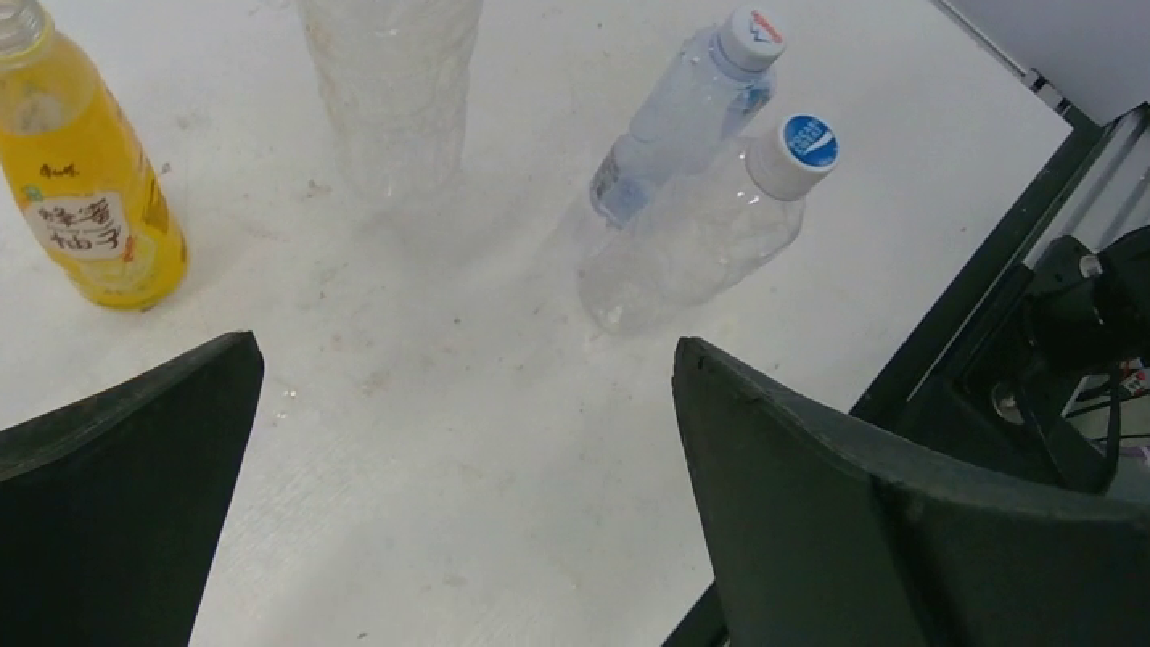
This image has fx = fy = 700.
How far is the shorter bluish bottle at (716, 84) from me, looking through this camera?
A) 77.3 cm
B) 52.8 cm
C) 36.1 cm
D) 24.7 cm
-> C
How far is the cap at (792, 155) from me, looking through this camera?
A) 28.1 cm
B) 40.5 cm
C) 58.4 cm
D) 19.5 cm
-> A
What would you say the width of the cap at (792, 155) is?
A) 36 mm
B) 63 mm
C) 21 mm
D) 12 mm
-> A
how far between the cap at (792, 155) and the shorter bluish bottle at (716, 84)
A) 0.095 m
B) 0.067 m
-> A
